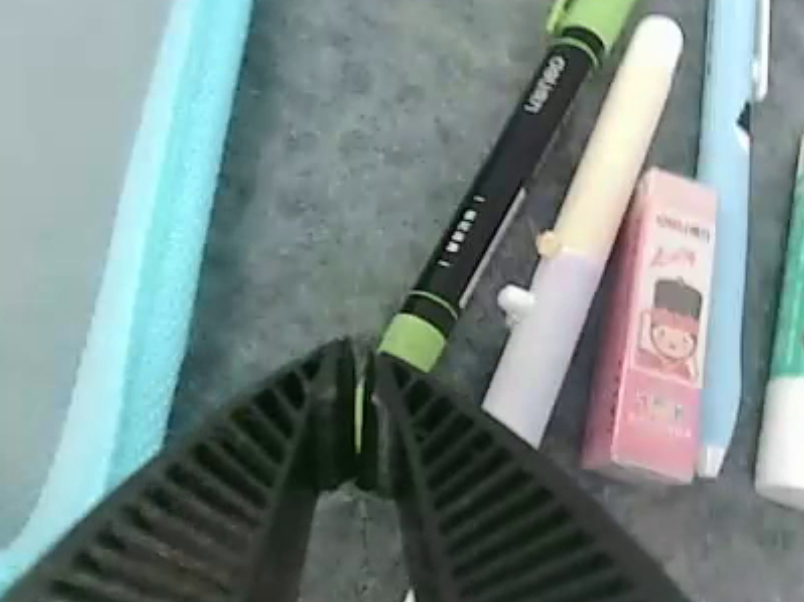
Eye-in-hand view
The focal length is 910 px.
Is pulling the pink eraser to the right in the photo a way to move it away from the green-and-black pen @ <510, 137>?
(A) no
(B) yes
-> B
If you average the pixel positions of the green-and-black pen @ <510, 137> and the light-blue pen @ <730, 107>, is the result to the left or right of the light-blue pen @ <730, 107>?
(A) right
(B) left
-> B
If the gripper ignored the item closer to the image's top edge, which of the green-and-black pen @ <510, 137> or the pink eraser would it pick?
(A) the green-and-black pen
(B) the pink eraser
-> B
